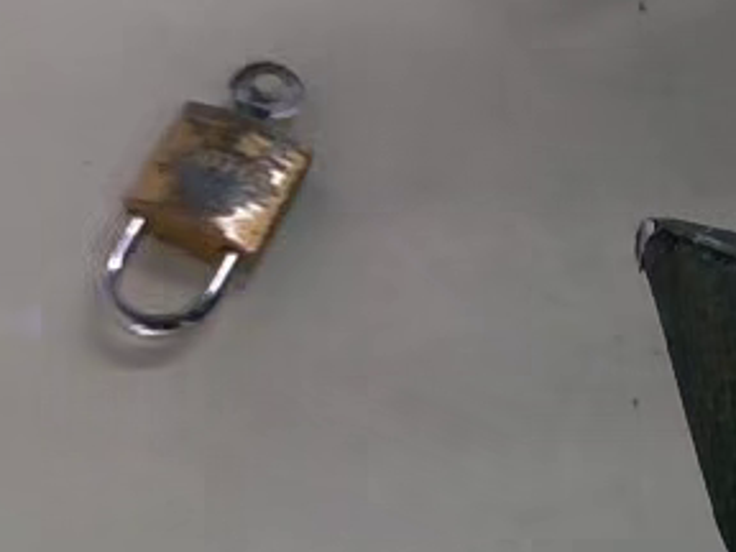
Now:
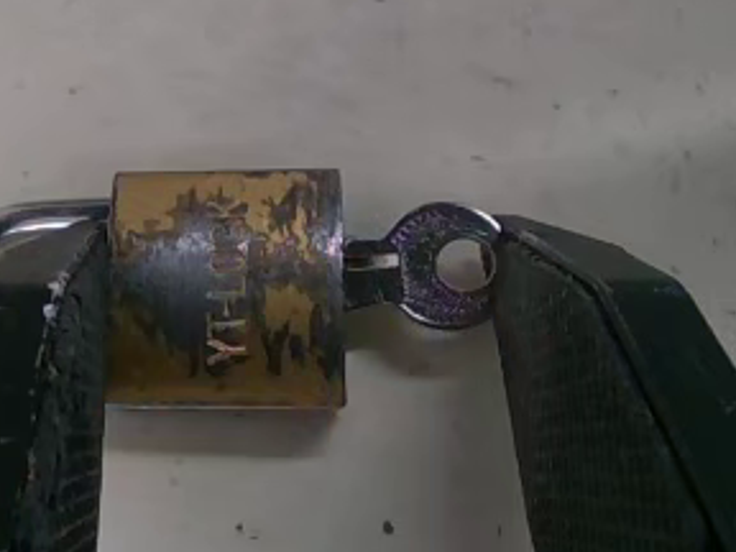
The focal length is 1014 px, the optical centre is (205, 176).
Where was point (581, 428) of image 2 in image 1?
on the gripper
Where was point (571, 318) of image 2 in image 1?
on the gripper
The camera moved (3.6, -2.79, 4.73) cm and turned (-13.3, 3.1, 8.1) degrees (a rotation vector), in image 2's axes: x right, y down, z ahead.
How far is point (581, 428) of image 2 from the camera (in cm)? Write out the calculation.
Match in image 1: it moves with the camera, so can't triangulate
Depth by eye ~ 7.7 cm
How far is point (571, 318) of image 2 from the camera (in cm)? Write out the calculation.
Match in image 1: it moves with the camera, so can't triangulate
Depth by eye ~ 8.1 cm
